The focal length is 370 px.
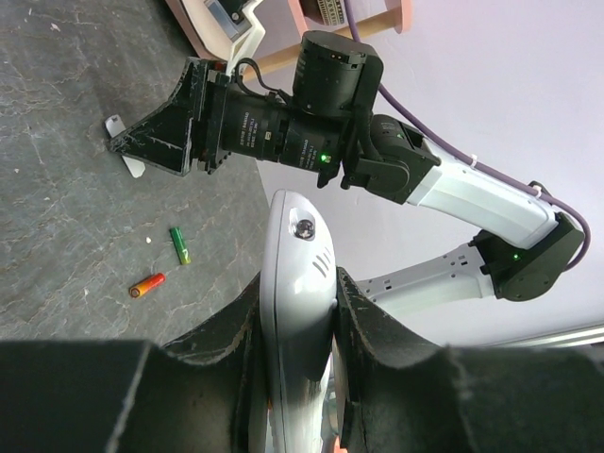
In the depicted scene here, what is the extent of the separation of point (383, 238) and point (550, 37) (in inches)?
20.40

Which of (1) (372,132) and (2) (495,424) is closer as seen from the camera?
(2) (495,424)

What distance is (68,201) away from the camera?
28.4 centimetres

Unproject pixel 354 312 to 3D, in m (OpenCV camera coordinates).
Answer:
(0.012, 0.022, 0.097)

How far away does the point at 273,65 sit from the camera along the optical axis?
0.706 meters

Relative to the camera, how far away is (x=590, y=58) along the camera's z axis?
717 mm

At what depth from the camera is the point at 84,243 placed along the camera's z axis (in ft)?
0.947

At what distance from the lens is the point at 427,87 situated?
0.779 m

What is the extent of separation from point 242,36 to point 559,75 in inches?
28.12

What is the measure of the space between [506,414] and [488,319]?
92.7 cm

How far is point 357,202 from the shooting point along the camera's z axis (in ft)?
2.726

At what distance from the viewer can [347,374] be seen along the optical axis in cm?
8.3

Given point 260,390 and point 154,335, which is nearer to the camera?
point 260,390

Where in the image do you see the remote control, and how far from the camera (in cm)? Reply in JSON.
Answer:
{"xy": [300, 316], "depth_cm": 9.4}

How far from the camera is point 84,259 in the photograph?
0.285m

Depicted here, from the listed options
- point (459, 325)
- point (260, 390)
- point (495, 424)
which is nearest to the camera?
point (495, 424)

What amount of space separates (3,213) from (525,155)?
33.71 inches

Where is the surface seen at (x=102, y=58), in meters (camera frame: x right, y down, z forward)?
(-0.209, -0.171, 0.372)
